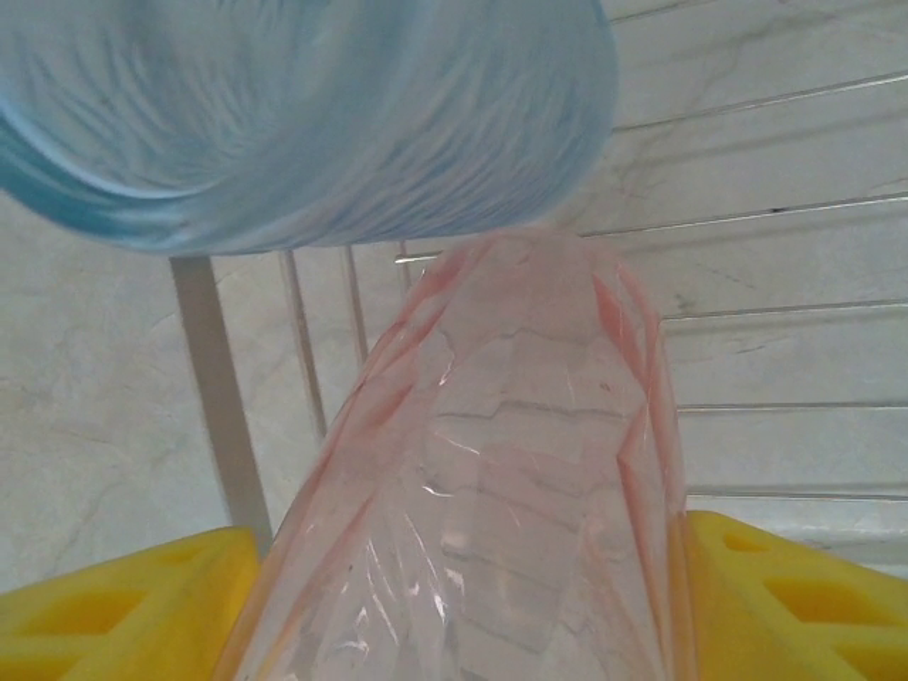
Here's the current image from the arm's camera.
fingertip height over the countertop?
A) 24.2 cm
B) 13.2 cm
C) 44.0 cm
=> B
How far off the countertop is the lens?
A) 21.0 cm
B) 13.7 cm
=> A
